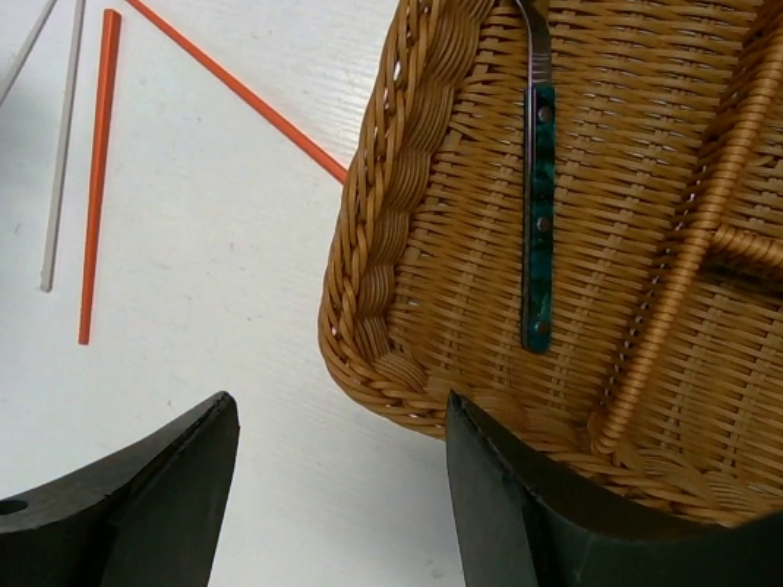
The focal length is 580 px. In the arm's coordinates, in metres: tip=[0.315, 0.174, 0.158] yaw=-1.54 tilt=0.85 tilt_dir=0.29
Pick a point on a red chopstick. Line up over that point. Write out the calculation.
Red chopstick: at (236, 85)
Going straight down, the gripper lands at: (428, 356)
Offset right in the picture ≈ -0.104 m
Offset up in the picture ≈ 0.138 m
Picture right, in the arm's axes = (cos(yaw), sin(yaw)) = (cos(-1.54), sin(-1.54)) = (0.031, -1.000)
Picture up, in the arm's axes = (-sin(yaw), cos(yaw)) = (1.000, 0.031)
Move = offset right × picture right + offset up × picture up = -0.104 × (0.031, -1.000) + 0.138 × (1.000, 0.031) = (0.135, 0.108) m
Goal = tip + move = (0.315, 0.174) + (0.135, 0.108) = (0.450, 0.282) m
Distance to move = √(0.135² + 0.108²) = 0.173 m
Lined up already (within 0.02 m)? 0.173 ≥ 0.02, so no
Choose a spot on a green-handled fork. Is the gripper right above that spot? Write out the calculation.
Green-handled fork: at (532, 281)
Going straight down, the gripper lands at: (428, 356)
Offset right in the picture ≈ 0.047 m
Offset up in the picture ≈ 0.037 m
Picture right, in the arm's axes = (cos(yaw), sin(yaw)) = (cos(-1.54), sin(-1.54)) = (0.031, -1.000)
Picture up, in the arm's axes = (-sin(yaw), cos(yaw)) = (1.000, 0.031)
Move = offset right × picture right + offset up × picture up = 0.047 × (0.031, -1.000) + 0.037 × (1.000, 0.031) = (0.038, -0.046) m
Goal = tip + move = (0.315, 0.174) + (0.038, -0.046) = (0.353, 0.128) m
Distance to move = √(0.038² + (-0.046)²) = 0.060 m
Lined up (within 0.02 m)? 0.060 ≥ 0.02, so no
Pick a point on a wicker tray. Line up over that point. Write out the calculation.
Wicker tray: at (681, 388)
Going straight down, the gripper lands at: (428, 356)
Offset right in the picture ≈ 0.114 m
Offset up in the picture ≈ -0.010 m
Picture right, in the arm's axes = (cos(yaw), sin(yaw)) = (cos(-1.54), sin(-1.54)) = (0.031, -1.000)
Picture up, in the arm's axes = (-sin(yaw), cos(yaw)) = (1.000, 0.031)
Move = offset right × picture right + offset up × picture up = 0.114 × (0.031, -1.000) + (-0.010) × (1.000, 0.031) = (-0.006, -0.114) m
Goal = tip + move = (0.315, 0.174) + (-0.006, -0.114) = (0.309, 0.060) m
Distance to move = √((-0.006)² + (-0.114)²) = 0.114 m
Lined up already (within 0.02 m)? 0.114 ≥ 0.02, so no
